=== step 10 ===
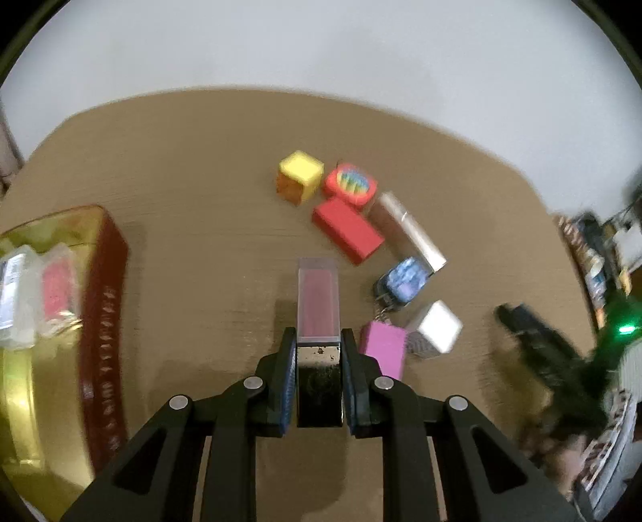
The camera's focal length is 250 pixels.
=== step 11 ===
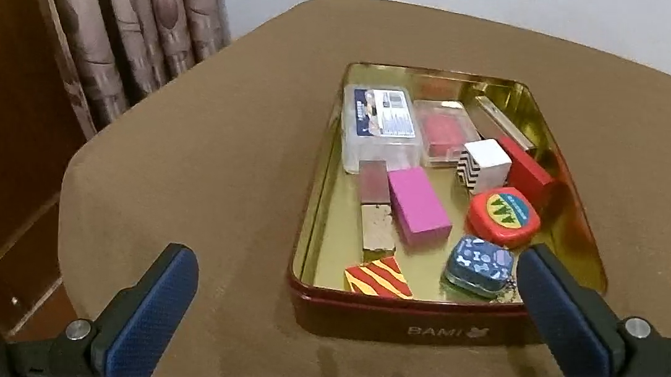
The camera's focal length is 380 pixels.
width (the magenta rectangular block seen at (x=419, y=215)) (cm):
3.3
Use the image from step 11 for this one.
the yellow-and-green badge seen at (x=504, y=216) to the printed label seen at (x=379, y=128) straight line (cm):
12.4
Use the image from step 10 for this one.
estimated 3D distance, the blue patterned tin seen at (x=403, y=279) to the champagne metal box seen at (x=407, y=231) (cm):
4.6
